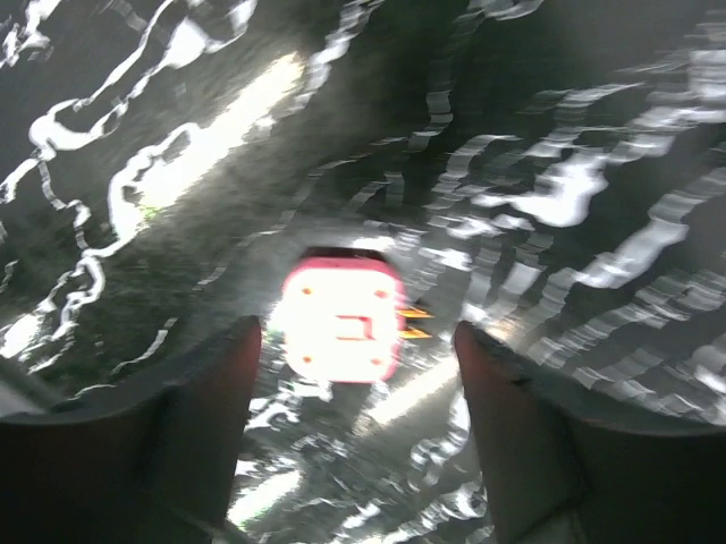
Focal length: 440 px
- Which of the plug at (342, 317) or point (557, 381) is the shorter distance from the camera?
- Point (557, 381)
- how far is the plug at (342, 317) from point (540, 26) in real life
- Approximately 0.160m
- Tell me: point (540, 26) or point (393, 416), which is nearer the camera?
- Point (540, 26)
- If I'm looking through this camera, how far away is point (690, 226)?
- Approximately 0.225m
- Would you say point (109, 360) is behind point (163, 162), depth-wise, from the camera's view?
- Yes
